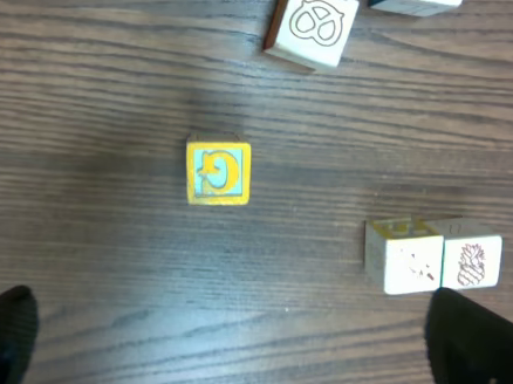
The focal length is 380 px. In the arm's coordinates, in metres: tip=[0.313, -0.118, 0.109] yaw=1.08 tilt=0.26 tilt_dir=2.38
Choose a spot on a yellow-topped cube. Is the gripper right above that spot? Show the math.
Yellow-topped cube: at (219, 153)
Spot straight below the gripper: (210, 207)
Offset right in the picture ≈ 0.003 m
Offset up in the picture ≈ 0.026 m
Picture right, in the arm's axes = (cos(yaw), sin(yaw)) = (cos(1.08), sin(1.08)) = (0.471, 0.882)
Picture up, in the arm's axes = (-sin(yaw), cos(yaw)) = (-0.882, 0.471)
Move = offset right · picture right + offset up · picture up = 0.003 · (0.471, 0.882) + 0.026 · (-0.882, 0.471) = (-0.022, 0.015) m
Target = tip + move = (0.313, -0.118) + (-0.022, 0.015) = (0.291, -0.103) m
Distance to move = √((-0.022)² + 0.015²) = 0.027 m
Lined up (within 0.02 m)? 0.027 ≥ 0.02, so no
